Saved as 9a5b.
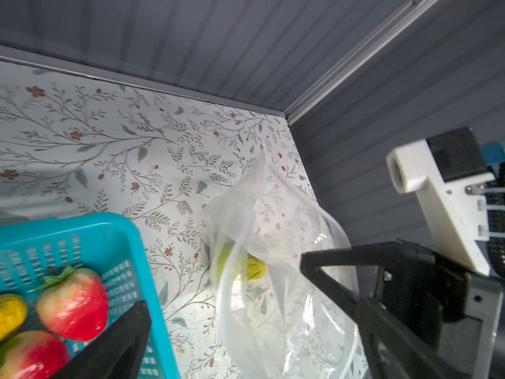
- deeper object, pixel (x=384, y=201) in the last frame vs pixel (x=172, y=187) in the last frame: pixel (x=384, y=201) in the last frame
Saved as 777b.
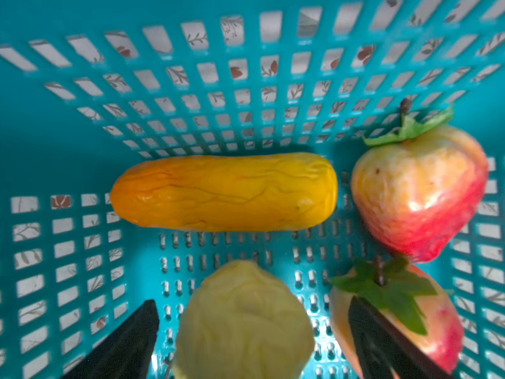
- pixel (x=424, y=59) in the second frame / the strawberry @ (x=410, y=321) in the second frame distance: 99 millimetres
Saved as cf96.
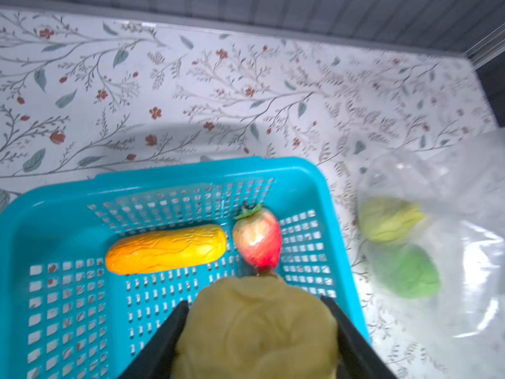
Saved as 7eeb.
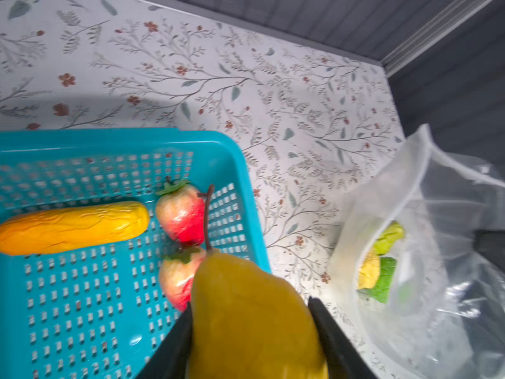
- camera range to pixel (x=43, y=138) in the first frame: 298 millimetres
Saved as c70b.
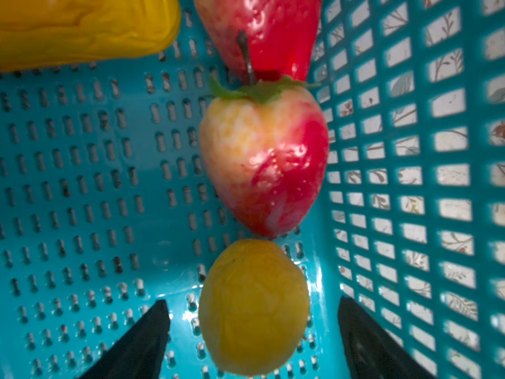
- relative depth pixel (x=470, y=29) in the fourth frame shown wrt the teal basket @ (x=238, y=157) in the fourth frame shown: 268 millimetres
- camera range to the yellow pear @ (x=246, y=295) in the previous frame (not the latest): 77 millimetres
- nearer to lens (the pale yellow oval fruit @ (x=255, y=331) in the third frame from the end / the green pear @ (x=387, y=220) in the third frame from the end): the pale yellow oval fruit
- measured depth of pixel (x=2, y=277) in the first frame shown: 203 millimetres
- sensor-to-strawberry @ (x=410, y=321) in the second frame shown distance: 92 millimetres
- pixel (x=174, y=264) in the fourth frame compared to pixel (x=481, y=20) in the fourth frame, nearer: pixel (x=174, y=264) in the fourth frame
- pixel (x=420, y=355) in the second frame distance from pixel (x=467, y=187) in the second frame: 69 millimetres
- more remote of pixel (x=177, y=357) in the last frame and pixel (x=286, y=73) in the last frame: pixel (x=177, y=357) in the last frame
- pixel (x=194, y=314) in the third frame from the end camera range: 74 millimetres
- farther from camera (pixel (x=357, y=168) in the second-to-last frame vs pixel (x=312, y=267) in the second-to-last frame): pixel (x=357, y=168) in the second-to-last frame
